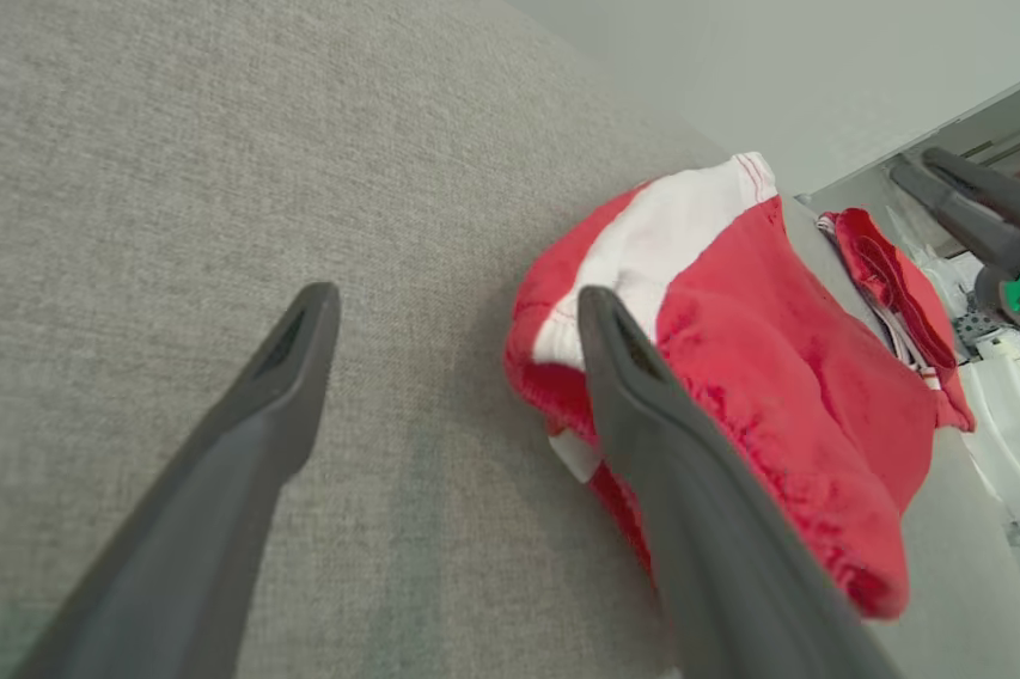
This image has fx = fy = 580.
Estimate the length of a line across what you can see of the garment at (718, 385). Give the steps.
Actual size: about 14.8 cm
Edges: (592, 213), (887, 617)
Size in pixels = sqrt((887 - 592)^2 + (617 - 213)^2) = 500 px
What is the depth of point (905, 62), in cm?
80.9
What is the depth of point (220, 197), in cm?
13.7
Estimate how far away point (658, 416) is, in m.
0.08
